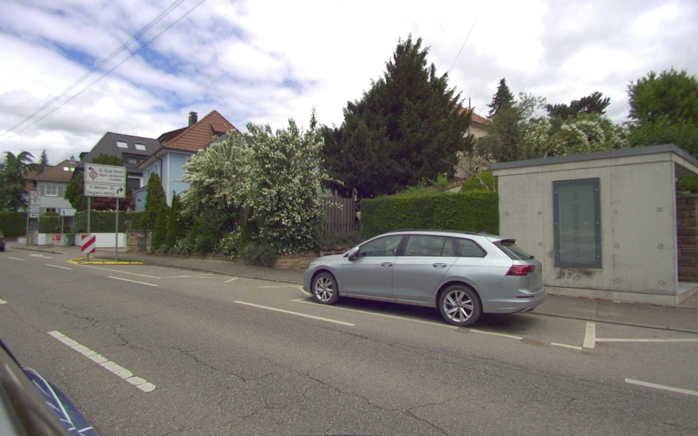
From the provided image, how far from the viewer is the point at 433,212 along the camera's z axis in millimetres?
9584

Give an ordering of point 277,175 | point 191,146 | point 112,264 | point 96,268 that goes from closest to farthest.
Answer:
point 277,175
point 96,268
point 112,264
point 191,146

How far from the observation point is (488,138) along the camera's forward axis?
21.0m

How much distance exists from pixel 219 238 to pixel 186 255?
2.22 meters

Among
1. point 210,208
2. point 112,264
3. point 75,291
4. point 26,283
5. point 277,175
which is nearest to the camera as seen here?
point 75,291

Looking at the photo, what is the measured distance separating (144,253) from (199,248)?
6.62 m

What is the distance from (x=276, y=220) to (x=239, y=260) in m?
3.21

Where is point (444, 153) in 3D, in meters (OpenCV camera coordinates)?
(4.09, -2.48, 14.71)

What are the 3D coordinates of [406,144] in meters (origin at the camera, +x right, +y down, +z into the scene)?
(2.75, -3.06, 15.73)

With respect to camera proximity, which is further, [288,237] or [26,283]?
[288,237]

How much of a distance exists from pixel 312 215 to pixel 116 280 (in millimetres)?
6397

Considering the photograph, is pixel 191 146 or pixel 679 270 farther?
pixel 191 146

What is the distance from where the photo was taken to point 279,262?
1325 cm

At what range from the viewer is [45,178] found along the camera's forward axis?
162ft

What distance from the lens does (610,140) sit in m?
22.8

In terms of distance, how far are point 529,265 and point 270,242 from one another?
386 inches

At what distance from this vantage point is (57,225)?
2810cm

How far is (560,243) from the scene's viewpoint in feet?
26.2

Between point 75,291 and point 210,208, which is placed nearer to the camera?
point 75,291

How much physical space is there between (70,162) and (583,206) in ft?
214

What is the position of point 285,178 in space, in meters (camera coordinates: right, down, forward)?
(-2.06, -1.32, 12.80)

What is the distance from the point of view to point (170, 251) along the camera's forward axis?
1751 centimetres

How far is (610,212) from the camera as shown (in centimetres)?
741
